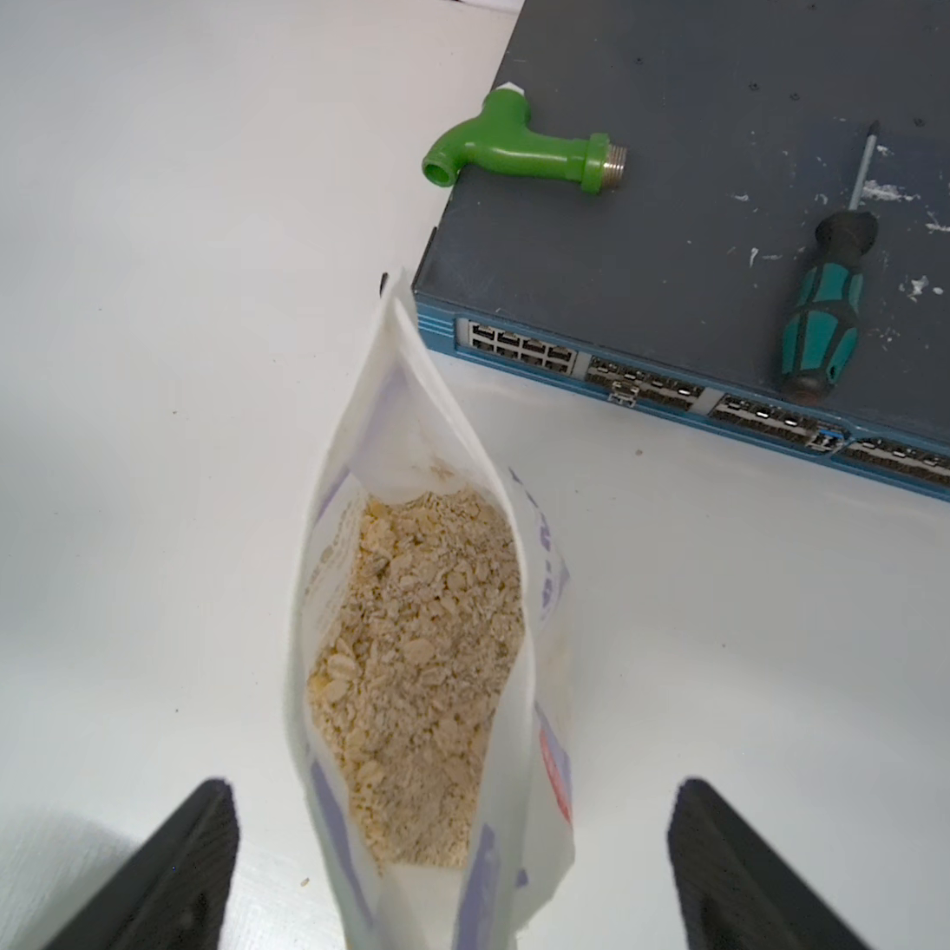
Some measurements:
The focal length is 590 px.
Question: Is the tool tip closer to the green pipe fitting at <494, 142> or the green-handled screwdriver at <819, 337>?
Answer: The green-handled screwdriver.

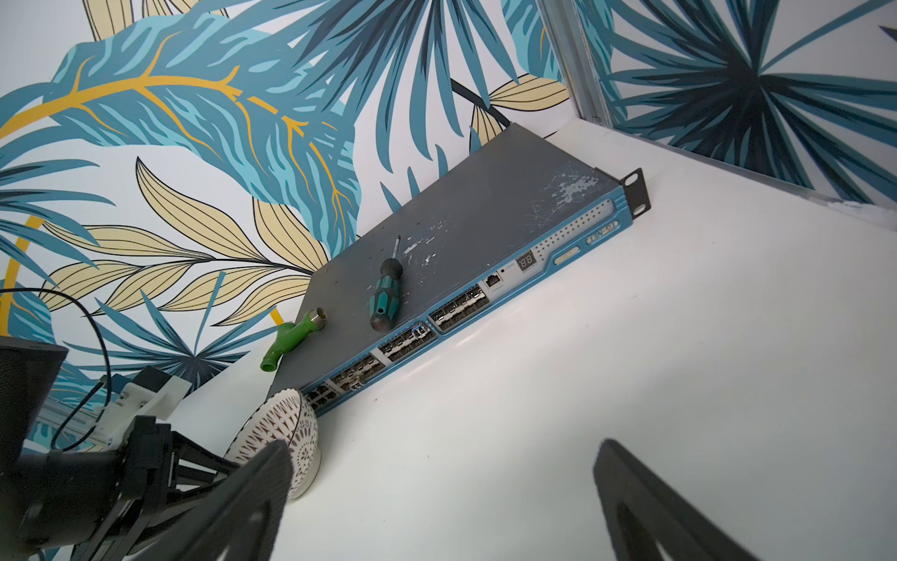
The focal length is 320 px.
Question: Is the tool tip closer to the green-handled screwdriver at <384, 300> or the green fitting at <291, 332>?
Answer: The green-handled screwdriver.

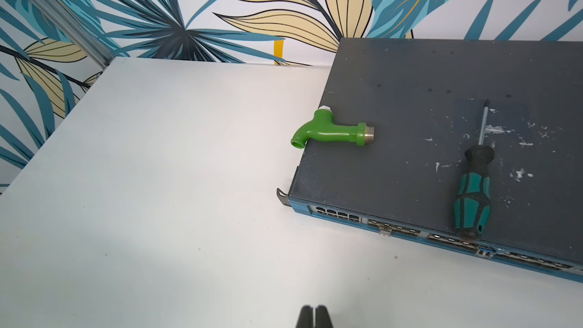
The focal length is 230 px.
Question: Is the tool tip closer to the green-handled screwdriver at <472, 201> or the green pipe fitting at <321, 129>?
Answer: The green-handled screwdriver.

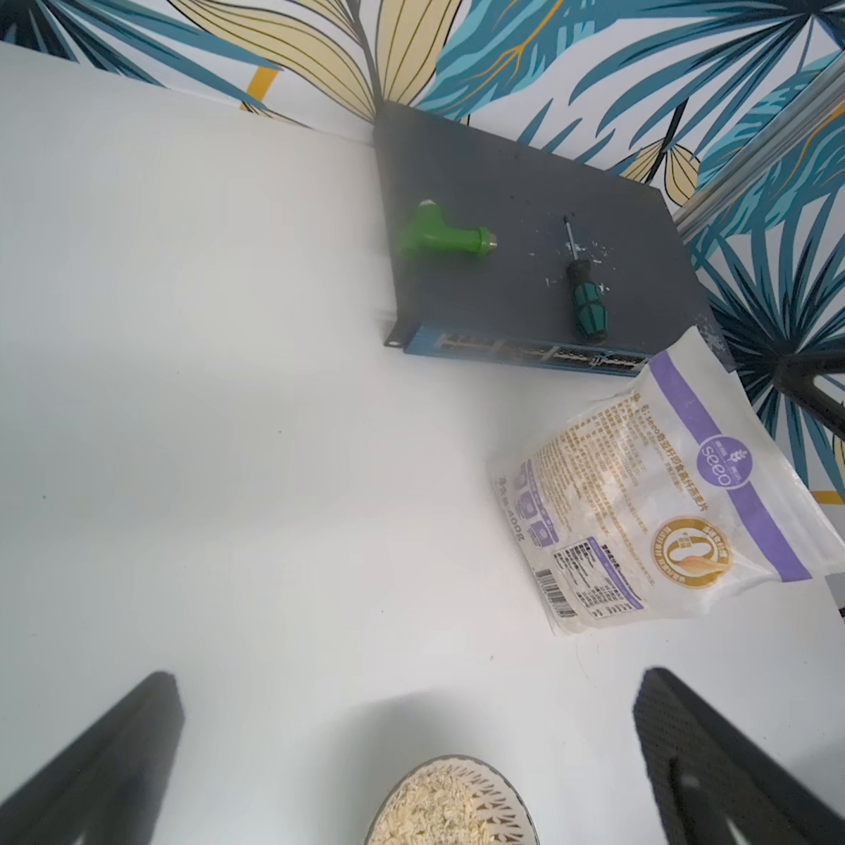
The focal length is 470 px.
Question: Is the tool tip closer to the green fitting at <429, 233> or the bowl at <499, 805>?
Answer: The bowl.

